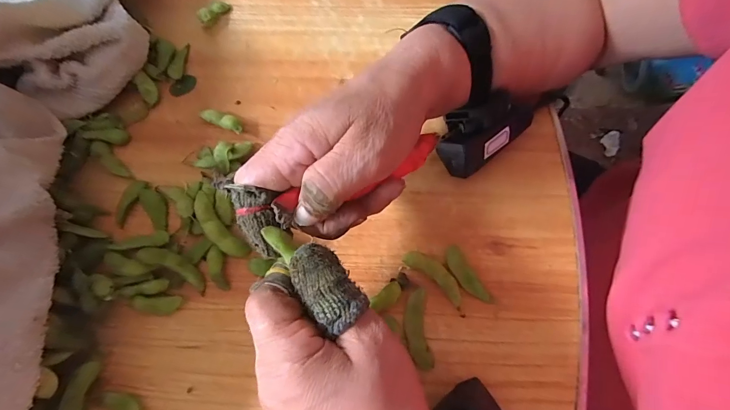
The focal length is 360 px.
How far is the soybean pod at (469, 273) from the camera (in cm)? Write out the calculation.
Opposite edges: (450, 245), (489, 303)
True size ≈ 4.9 cm
Size in the image = sqrt((489 - 450)^2 + (303 - 245)^2) = 70 px
Distance from the camera = focal length * true size / size in the image = 360 * 4.9 / 70 = 25.2 cm
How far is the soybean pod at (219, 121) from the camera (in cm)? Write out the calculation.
Opposite edges: (200, 112), (243, 127)
True size ≈ 3.7 cm
Size in the image = sqrt((243 - 200)^2 + (127 - 112)^2) = 46 px
Distance from the camera = focal length * true size / size in the image = 360 * 3.7 / 46 = 29.0 cm
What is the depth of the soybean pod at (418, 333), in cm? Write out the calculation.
Opposite edges: (414, 289), (424, 370)
True size ≈ 5.4 cm
Size in the image = sqrt((424 - 414)^2 + (370 - 289)^2) = 82 px
Distance from the camera = focal length * true size / size in the image = 360 * 5.4 / 82 = 23.7 cm
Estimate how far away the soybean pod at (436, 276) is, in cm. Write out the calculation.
Opposite edges: (405, 253), (461, 301)
True size ≈ 5.1 cm
Size in the image = sqrt((461 - 405)^2 + (301 - 253)^2) = 74 px
Distance from the camera = focal length * true size / size in the image = 360 * 5.1 / 74 = 24.8 cm
